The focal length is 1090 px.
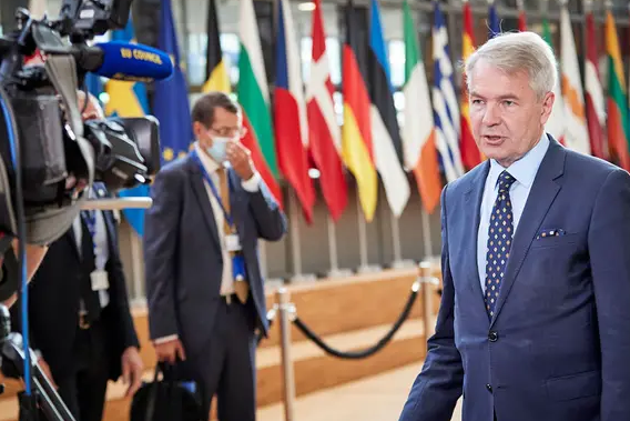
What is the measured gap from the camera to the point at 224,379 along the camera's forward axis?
3.89m

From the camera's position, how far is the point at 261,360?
6.61m

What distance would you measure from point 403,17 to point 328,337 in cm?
316

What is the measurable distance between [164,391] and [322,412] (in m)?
2.85

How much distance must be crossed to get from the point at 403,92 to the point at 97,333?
19.1ft

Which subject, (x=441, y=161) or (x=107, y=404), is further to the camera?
(x=441, y=161)

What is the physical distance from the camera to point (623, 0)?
12262mm

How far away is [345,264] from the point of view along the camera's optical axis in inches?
369

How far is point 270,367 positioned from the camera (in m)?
6.44

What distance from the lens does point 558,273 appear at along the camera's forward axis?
2038mm

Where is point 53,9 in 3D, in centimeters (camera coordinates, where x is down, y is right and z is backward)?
(-140, -182, -757)

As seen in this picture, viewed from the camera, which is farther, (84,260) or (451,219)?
(84,260)

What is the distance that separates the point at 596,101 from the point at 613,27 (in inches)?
36.5

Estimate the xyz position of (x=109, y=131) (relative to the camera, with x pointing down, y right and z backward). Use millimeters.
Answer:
(-136, -355, -1873)

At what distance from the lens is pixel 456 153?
8.80m

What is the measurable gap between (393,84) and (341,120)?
0.82 m

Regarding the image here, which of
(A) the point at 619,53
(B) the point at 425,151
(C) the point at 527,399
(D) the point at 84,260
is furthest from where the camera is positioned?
(A) the point at 619,53

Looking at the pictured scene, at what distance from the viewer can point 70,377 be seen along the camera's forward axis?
339cm

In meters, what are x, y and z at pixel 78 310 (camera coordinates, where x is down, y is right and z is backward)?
(0.31, -0.74, -3.42)

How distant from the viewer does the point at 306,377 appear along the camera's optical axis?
22.1ft

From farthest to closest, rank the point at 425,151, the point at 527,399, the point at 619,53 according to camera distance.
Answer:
the point at 619,53
the point at 425,151
the point at 527,399

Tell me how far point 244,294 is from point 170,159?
2.78 meters

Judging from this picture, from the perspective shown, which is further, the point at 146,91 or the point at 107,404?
the point at 146,91
